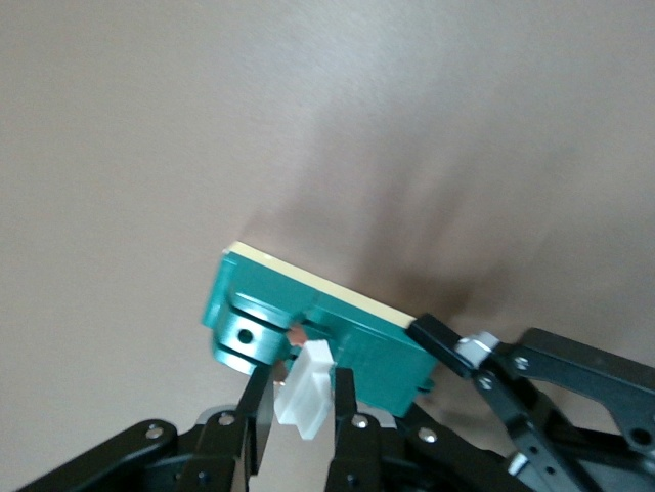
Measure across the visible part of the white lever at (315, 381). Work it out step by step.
True size ≈ 3.5 cm
Edges: (290, 425), (331, 354)
Size in the image = √((331 − 290)² + (425 − 354)²) = 82 px
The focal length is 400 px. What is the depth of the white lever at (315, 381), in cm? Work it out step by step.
Depth = focal length × true size / size in the image = 400 × 3.5 / 82 = 17.1 cm
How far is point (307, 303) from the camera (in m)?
0.188
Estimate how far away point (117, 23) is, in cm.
19.4
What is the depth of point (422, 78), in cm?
18.3
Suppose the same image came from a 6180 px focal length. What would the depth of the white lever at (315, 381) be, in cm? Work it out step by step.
Depth = focal length × true size / size in the image = 6180 × 3.5 / 82 = 263.8 cm
